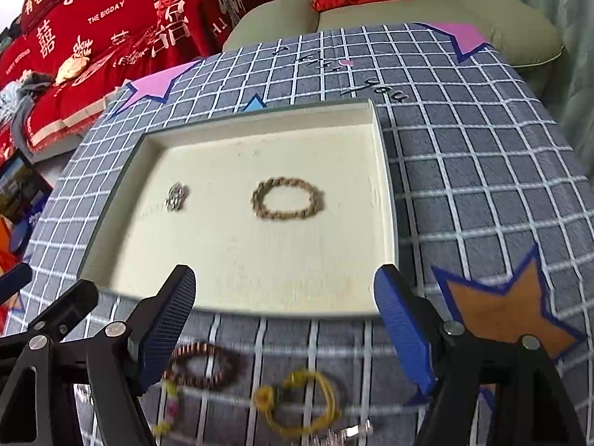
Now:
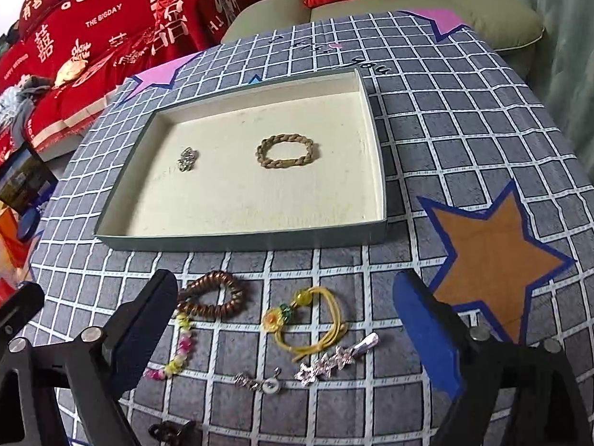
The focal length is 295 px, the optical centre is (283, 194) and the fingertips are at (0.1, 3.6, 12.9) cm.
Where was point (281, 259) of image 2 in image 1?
[275, 331]
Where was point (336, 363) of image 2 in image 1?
out of view
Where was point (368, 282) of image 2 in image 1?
[368, 366]
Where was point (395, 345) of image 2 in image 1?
[390, 431]
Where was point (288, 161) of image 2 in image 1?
[287, 212]
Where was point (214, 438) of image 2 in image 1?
out of view
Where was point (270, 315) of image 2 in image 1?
[261, 392]
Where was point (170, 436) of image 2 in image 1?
out of view
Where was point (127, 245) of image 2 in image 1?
[112, 289]
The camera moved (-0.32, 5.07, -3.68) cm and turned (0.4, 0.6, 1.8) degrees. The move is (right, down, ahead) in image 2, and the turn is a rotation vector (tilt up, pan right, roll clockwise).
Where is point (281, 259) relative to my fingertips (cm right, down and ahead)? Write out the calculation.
In image 1: (275, 331)
Lens distortion: too large to triangulate
Estimated depth ≈ 23.7 cm
Right of the camera = (x - centre x) × depth / focal length = (281 - 283) × 23.7 / 295 = -0.2 cm
Down from the camera = (y - centre y) × depth / focal length = (259 - 194) × 23.7 / 295 = 5.2 cm
From the fingertips = (right, down, depth) - fingertips = (-0.2, 5.2, 23.7) - (0.1, 3.6, 12.9) = (-0.3, 1.6, 10.8) cm
Would closing now pinch that exact spot? no
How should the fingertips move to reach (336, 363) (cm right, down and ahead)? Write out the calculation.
In image 1: out of view, so can't triangulate
Estimated depth ≈ 17.5 cm
Right of the camera ≈ 3.6 cm
Down from the camera ≈ 11.5 cm
From the fingertips = (right, down, depth) - fingertips = (3.6, 11.5, 17.5) - (0.1, 3.6, 12.9) = (3.5, 7.9, 4.6) cm
Would closing now pinch that exact spot? no
